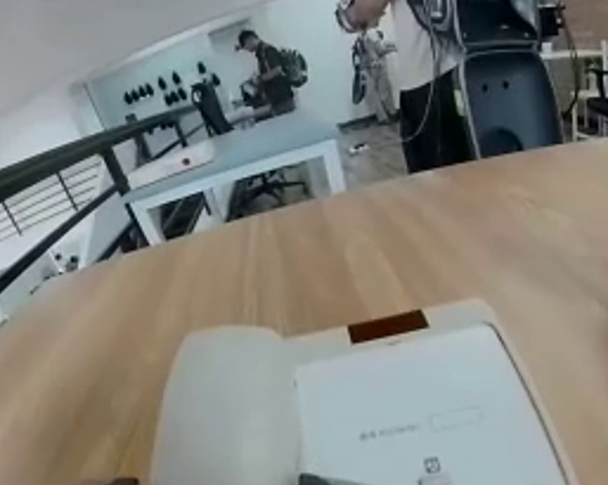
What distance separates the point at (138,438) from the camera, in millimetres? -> 220 millimetres.
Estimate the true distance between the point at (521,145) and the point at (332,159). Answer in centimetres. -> 56.7 centimetres.
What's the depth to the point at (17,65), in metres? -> 4.545 metres.
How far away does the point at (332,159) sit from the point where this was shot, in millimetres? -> 1227 millimetres.
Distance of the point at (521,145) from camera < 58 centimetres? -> No.
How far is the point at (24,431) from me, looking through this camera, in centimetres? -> 23.7 centimetres.
